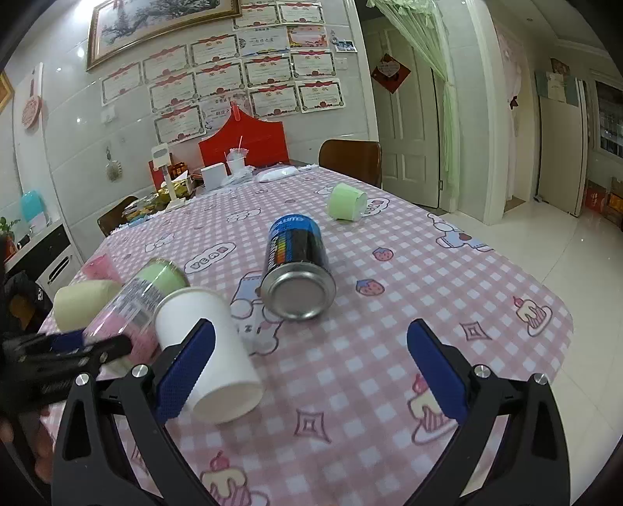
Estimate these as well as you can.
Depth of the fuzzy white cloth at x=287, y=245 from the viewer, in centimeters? Not in the image
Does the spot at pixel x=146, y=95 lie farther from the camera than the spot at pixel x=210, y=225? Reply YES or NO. YES
